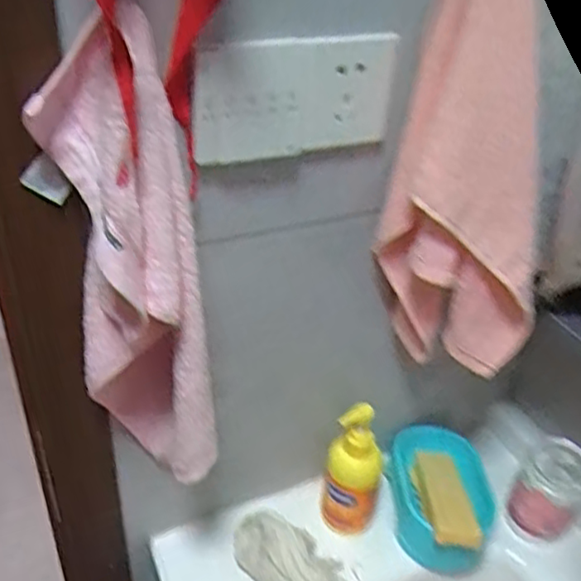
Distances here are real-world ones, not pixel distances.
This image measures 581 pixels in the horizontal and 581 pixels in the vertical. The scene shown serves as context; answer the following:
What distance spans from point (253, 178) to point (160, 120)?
0.118m

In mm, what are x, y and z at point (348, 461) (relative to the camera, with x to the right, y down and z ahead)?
(62, 183, 712)

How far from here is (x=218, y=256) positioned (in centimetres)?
57.1

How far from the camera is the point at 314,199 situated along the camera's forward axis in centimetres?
57.4

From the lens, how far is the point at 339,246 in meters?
0.635

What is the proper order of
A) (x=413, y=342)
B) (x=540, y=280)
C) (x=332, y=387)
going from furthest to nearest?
(x=332, y=387) → (x=413, y=342) → (x=540, y=280)

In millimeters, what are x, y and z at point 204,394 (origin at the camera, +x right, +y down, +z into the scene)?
(-72, 87, 551)

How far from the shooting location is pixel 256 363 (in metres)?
0.699

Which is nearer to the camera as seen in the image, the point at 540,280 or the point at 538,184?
the point at 538,184

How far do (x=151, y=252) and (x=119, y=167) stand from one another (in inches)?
2.68

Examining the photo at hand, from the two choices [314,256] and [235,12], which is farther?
[314,256]

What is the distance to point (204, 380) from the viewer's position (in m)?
0.544

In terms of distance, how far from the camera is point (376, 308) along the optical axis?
0.728 metres

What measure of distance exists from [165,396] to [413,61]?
0.354 meters

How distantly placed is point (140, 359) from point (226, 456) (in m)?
0.275

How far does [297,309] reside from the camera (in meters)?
0.673

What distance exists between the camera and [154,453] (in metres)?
0.650

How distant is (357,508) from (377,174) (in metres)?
0.392

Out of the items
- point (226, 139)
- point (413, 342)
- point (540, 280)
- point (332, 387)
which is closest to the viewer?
point (226, 139)

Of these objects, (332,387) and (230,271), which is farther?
(332,387)

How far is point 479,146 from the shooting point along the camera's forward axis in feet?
1.675

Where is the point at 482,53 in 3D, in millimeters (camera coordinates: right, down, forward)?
(136, -168, 469)

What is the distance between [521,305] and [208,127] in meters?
0.329
